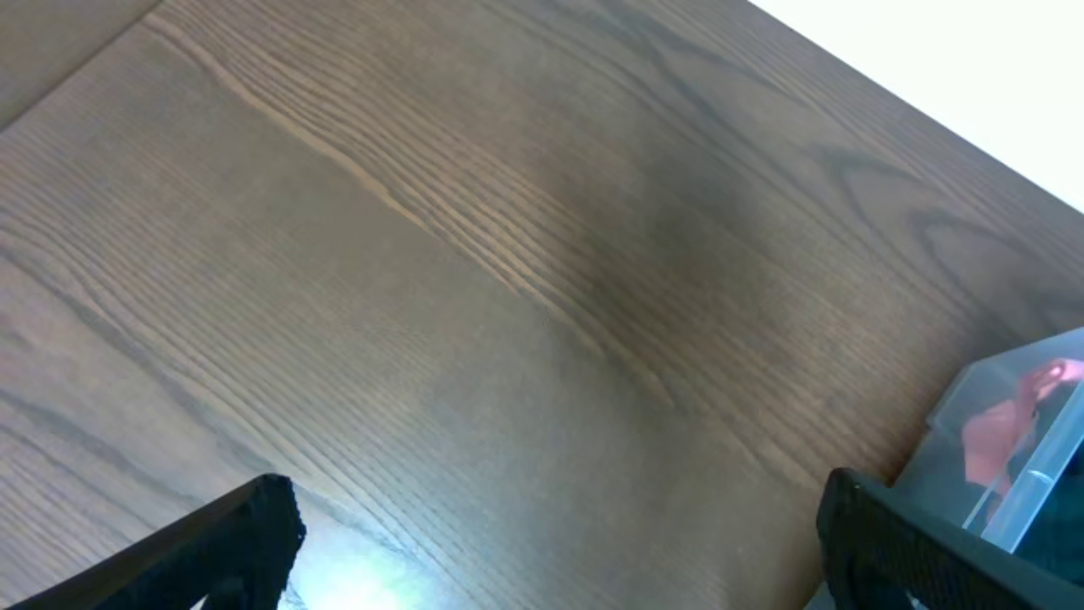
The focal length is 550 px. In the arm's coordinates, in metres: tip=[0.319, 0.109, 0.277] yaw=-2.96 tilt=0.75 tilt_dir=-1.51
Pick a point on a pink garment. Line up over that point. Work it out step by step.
Pink garment: pixel (1000, 429)
Spot straight below the gripper: (493, 474)
Offset right in the picture: about 0.293 m
Offset up in the picture: about 0.029 m
Picture right, in the arm's axes = (cos(yaw), sin(yaw)) = (cos(-2.96), sin(-2.96)) = (-0.984, -0.181)
Picture up, in the arm's axes = (-sin(yaw), cos(yaw)) = (0.181, -0.984)
Move = offset right * picture right + offset up * picture up = 0.293 * (-0.984, -0.181) + 0.029 * (0.181, -0.984) = (-0.283, -0.082) m
Target = tip + move = (0.319, 0.109) + (-0.283, -0.082) = (0.036, 0.027) m
Length of the move = sqrt((-0.283)^2 + (-0.082)^2) = 0.295 m
Lined up before moving (within 0.02 m)? 0.295 >= 0.02, so no
